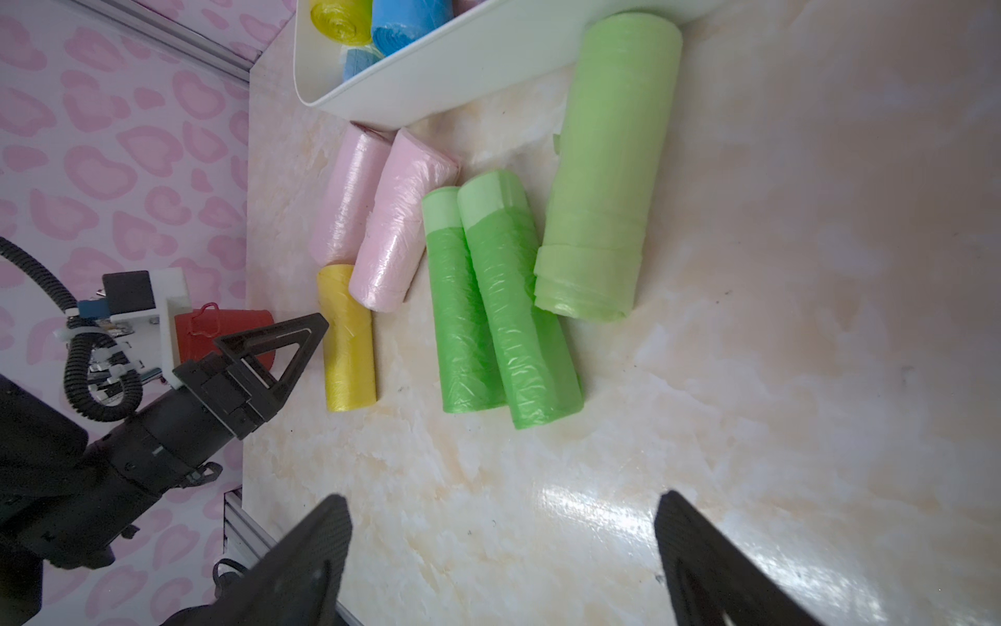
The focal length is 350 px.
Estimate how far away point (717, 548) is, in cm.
7.2
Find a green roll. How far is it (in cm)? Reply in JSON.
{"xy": [620, 96], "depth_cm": 16.5}
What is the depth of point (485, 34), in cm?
19.0
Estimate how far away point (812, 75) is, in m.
0.156
